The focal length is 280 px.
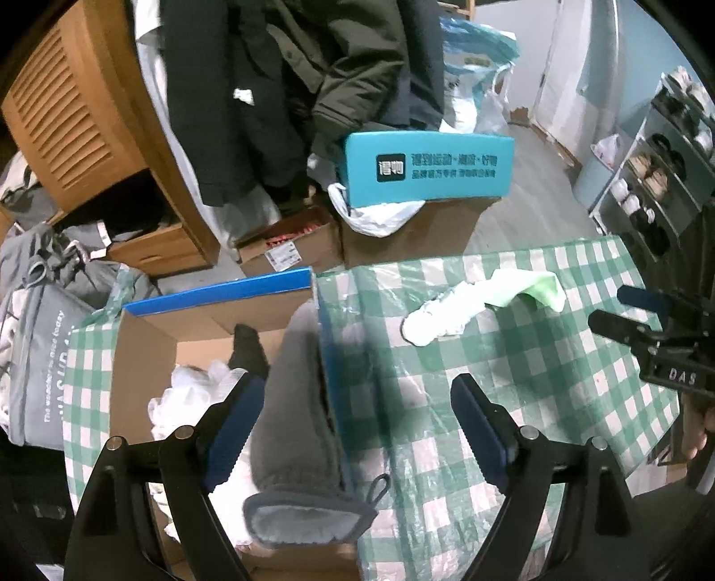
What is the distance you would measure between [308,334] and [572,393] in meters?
0.352

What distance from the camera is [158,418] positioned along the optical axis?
16.1 cm

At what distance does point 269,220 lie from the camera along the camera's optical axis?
75.4 cm

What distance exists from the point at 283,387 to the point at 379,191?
1.273 ft

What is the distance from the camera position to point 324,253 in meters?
0.721

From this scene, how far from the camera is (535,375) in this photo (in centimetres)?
28.8

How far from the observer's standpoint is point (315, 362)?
7.46 inches

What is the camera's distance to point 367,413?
26.4cm

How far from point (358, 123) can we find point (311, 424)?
0.413m

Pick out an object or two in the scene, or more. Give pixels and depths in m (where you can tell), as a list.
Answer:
- white mesh puff (188, 393)
- grey bag (40, 349)
- grey mitt (300, 425): 0.150 m
- shoe rack (662, 179)
- light green cloth (523, 284): 0.300 m
- blue-sided cardboard box (215, 295): 0.230 m

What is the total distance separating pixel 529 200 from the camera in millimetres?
943

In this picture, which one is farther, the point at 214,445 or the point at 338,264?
the point at 338,264

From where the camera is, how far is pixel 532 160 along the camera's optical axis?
43.26 inches

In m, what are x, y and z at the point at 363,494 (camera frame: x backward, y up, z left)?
(-0.228, -0.197, -0.008)

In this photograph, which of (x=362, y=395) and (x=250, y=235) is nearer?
(x=362, y=395)

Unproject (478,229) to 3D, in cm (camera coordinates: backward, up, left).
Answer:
(-86.2, 25.0, -42.7)

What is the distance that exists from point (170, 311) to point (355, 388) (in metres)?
0.216

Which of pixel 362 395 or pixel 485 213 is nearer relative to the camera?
pixel 362 395
